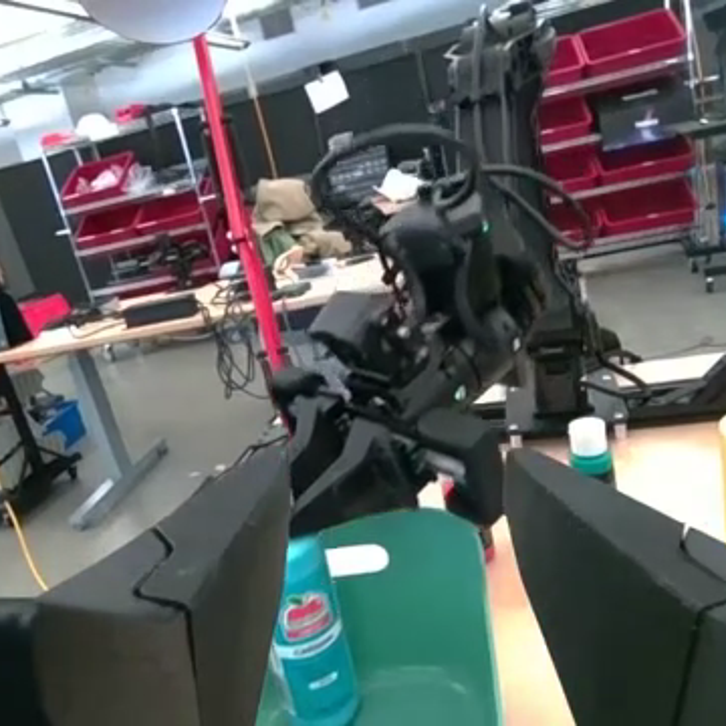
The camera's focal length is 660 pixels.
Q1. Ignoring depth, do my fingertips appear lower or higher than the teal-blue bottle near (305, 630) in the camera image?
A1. higher

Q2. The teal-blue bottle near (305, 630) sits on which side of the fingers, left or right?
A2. left

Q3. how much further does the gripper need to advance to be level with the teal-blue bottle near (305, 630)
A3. 19.6 cm

